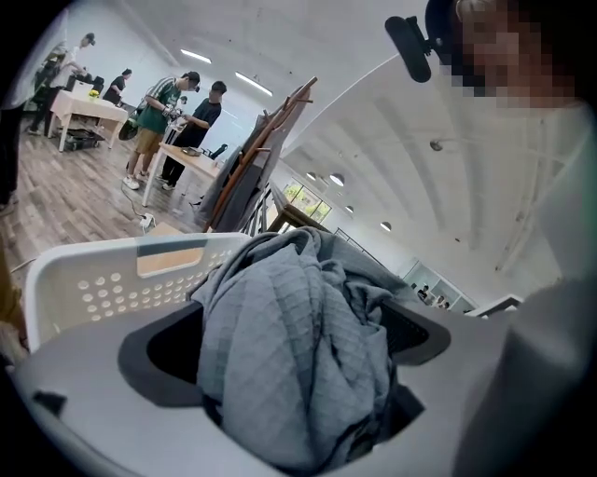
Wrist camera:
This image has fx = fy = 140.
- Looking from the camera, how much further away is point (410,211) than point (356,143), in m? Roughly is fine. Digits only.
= 0.9
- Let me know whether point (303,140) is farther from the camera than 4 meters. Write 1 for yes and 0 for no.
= 0
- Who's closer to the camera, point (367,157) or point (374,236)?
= point (367,157)
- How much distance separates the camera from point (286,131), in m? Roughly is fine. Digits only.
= 0.7
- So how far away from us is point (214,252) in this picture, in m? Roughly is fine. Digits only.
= 0.2
